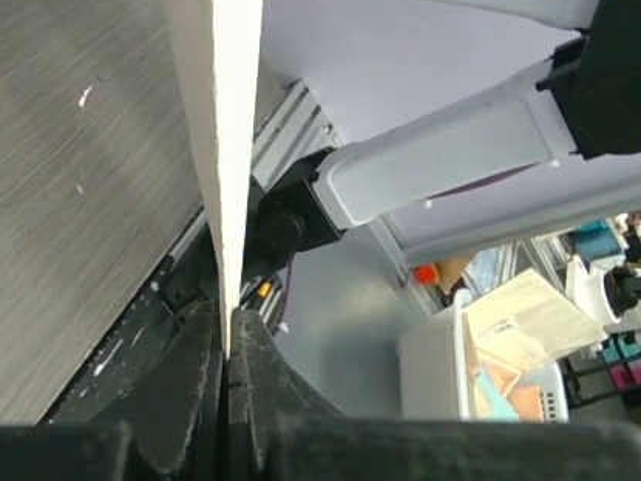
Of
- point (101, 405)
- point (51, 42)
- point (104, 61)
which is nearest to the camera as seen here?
point (101, 405)

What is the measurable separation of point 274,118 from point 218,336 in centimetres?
70.4

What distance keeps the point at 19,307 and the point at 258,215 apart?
0.211m

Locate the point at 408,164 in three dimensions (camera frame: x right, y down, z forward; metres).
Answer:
(0.063, -0.056, 0.509)

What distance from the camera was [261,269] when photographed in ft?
1.990

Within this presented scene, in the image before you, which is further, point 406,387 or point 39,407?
point 406,387

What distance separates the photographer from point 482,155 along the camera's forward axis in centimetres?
48.5

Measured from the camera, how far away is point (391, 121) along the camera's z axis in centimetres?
86.9

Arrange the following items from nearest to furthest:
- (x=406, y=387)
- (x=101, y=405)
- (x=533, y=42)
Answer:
(x=101, y=405) → (x=533, y=42) → (x=406, y=387)

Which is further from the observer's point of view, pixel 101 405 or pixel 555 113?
pixel 101 405

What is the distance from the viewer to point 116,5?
0.627 m

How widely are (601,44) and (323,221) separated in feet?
0.789

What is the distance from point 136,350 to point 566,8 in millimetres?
396

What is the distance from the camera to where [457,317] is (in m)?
0.806

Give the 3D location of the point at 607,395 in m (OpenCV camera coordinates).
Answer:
(1.670, 0.909, 4.178)

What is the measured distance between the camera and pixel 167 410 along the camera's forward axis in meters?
0.081

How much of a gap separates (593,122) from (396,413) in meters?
0.516

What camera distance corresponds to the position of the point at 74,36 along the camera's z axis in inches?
22.51

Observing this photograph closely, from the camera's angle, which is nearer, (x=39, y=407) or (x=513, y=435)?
(x=513, y=435)

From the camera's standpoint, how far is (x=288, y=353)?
0.706m

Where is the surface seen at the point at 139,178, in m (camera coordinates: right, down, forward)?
(-0.166, -0.056, 0.595)

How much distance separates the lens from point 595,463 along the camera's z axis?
3.5cm

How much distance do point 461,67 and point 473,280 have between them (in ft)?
1.395
